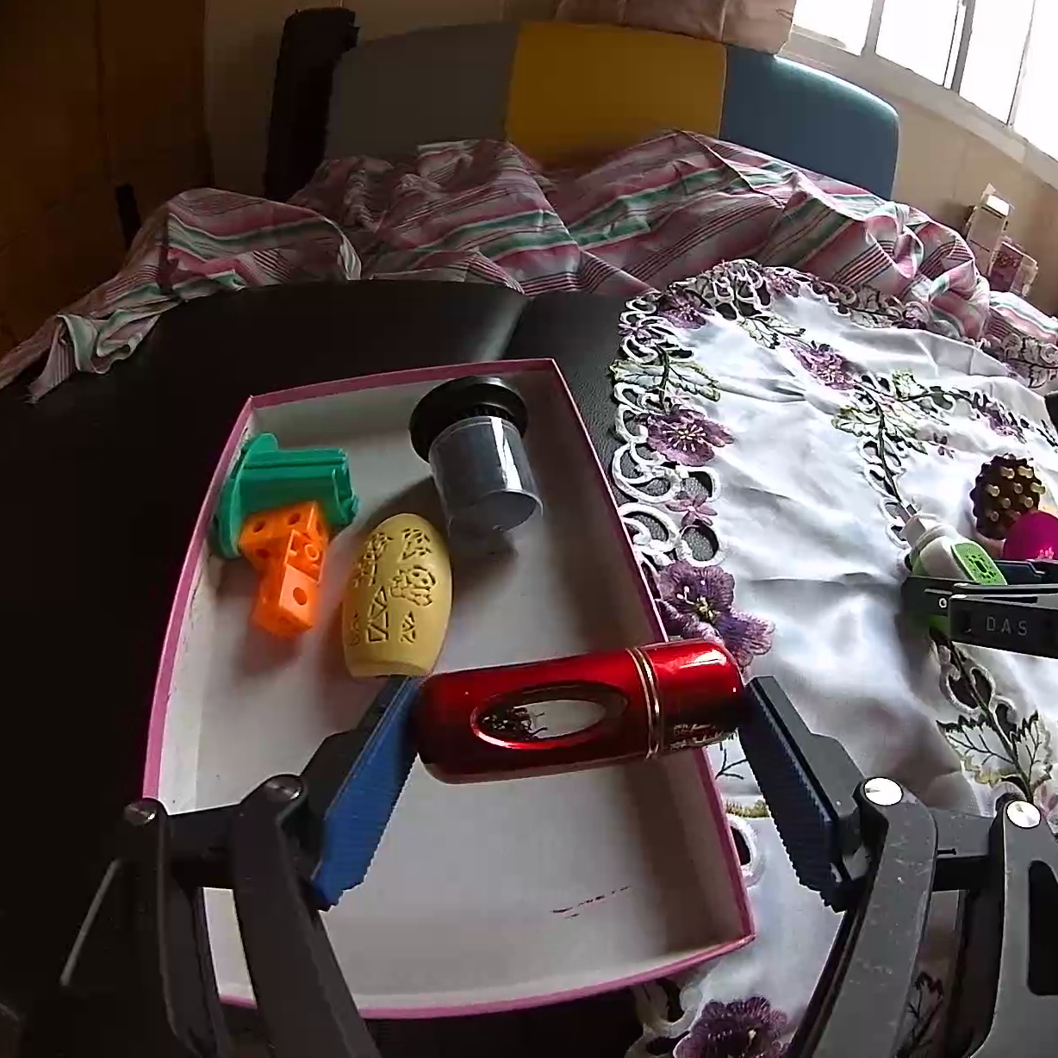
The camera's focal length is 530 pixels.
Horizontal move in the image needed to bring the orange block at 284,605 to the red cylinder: right.
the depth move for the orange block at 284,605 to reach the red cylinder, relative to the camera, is closer
